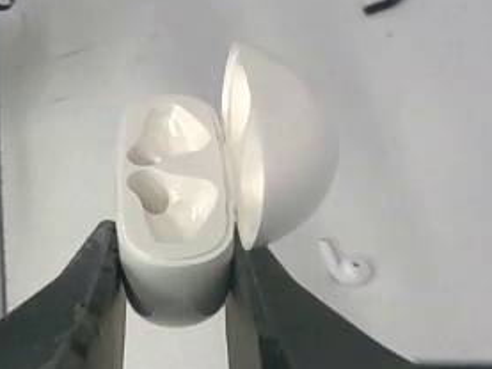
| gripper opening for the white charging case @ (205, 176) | 4.6 cm |
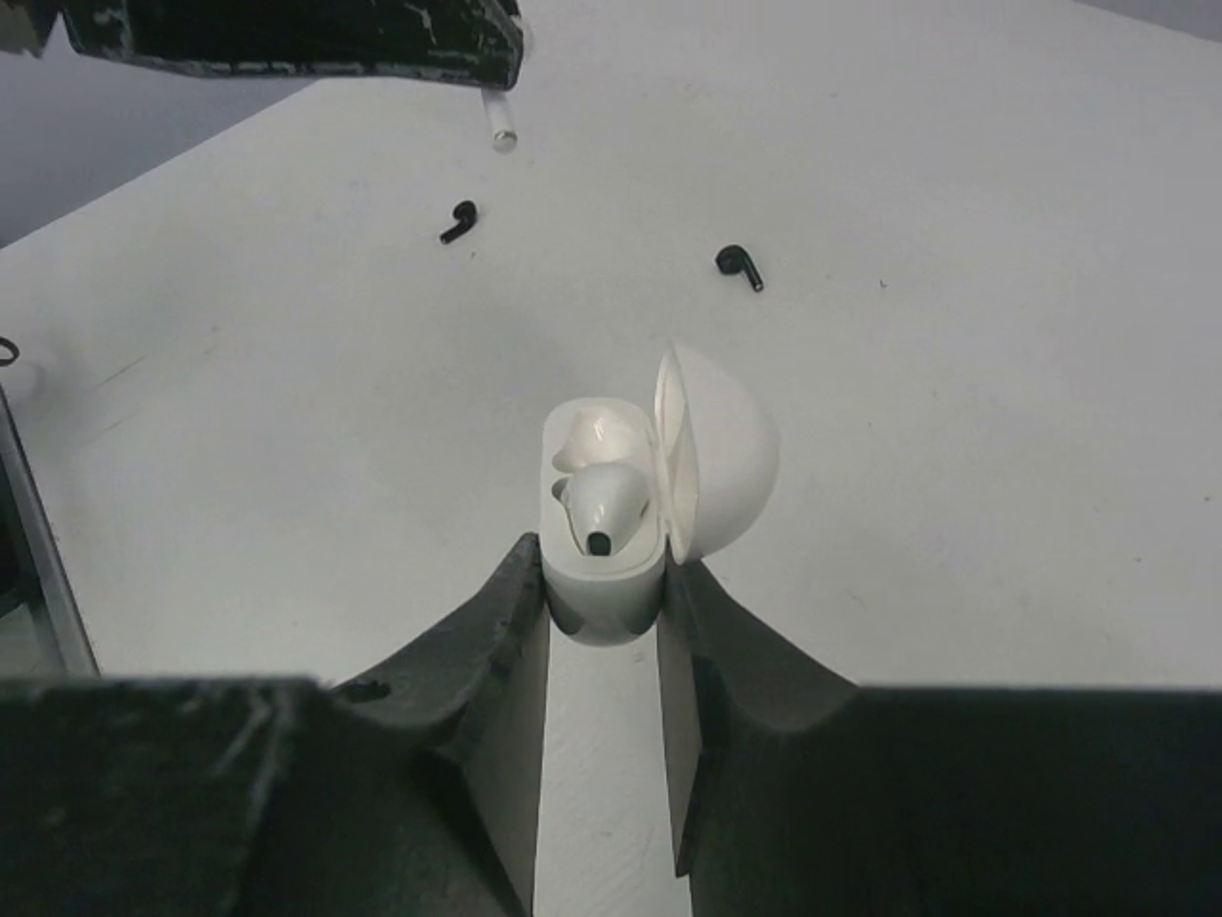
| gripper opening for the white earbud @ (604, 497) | 1.3 cm |
